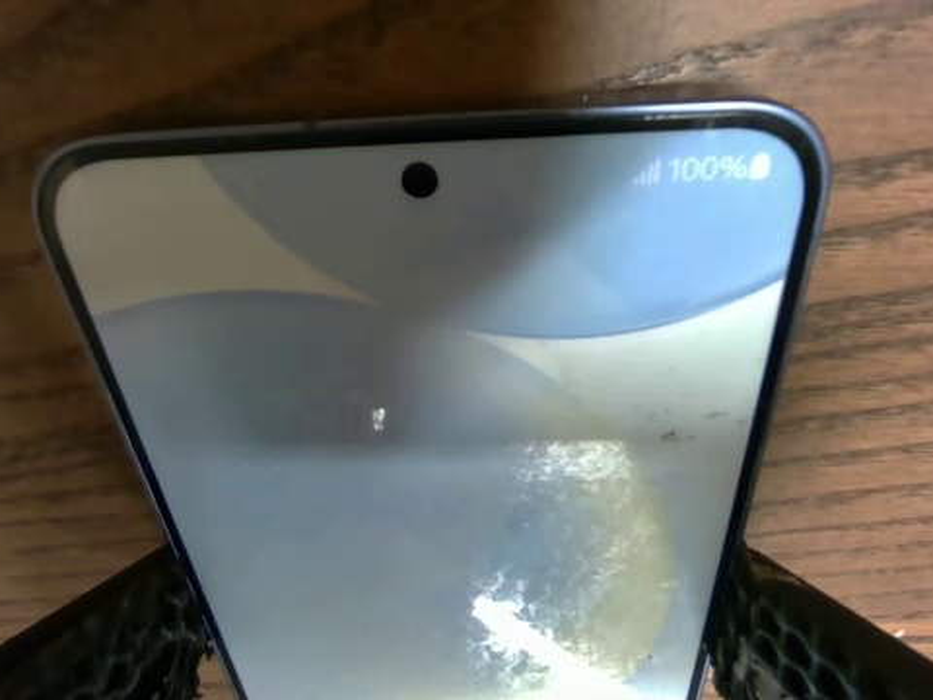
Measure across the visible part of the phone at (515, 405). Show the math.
Physical size ≈ 8.0 cm
Opposite edges: (121, 419), (772, 396)
Apparent size = √((772 − 121)² + (419 − 396)²) = 651 px
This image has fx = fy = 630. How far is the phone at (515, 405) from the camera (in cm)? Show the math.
Distance from the camera = focal length × physical size ÷ apparent size = 630 × 8.0 ÷ 651 = 7.7 cm
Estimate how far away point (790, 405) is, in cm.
8.4
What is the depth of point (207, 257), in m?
0.067
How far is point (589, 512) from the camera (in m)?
0.082
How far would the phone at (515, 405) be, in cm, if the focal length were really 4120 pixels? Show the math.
Distance from the camera = focal length × physical size ÷ apparent size = 4120 × 8.0 ÷ 651 = 50.6 cm
